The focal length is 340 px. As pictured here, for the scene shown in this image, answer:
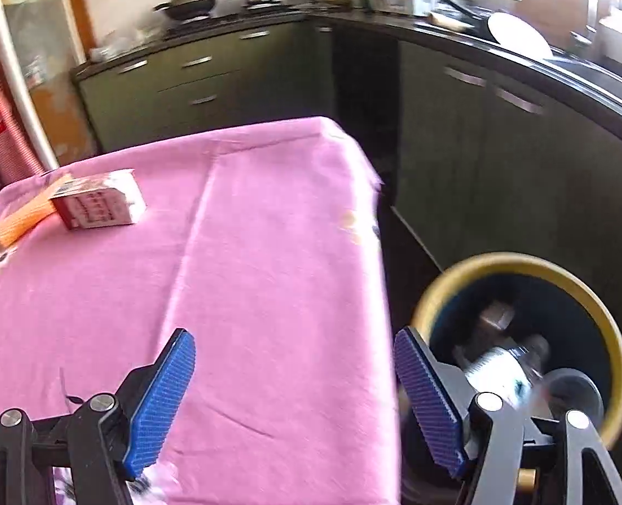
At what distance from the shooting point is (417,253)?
47.28 inches

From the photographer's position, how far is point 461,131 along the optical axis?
0.760 meters

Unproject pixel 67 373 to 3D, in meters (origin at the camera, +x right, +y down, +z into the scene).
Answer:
(-0.189, 0.097, 0.203)

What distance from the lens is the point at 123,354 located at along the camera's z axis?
0.218 m

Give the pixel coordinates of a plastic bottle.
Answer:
(536,350)

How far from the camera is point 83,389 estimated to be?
0.638ft

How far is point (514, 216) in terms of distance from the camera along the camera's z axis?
2.190 ft

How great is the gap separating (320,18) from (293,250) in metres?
1.539

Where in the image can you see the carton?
(98, 206)

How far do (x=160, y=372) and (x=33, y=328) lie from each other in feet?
0.886

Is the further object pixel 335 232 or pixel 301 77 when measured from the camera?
pixel 301 77

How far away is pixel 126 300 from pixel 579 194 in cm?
68.7

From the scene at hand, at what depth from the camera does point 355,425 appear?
17.5 cm

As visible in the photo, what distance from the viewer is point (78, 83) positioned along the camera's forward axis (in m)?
1.313

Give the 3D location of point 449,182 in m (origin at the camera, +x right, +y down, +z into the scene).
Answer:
(0.395, -0.198, 0.897)

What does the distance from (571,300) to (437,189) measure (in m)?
0.743

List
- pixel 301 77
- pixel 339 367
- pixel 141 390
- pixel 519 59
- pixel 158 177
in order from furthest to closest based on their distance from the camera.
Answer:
pixel 301 77 → pixel 519 59 → pixel 158 177 → pixel 339 367 → pixel 141 390

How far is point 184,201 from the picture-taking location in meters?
0.355

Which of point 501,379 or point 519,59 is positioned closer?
point 501,379
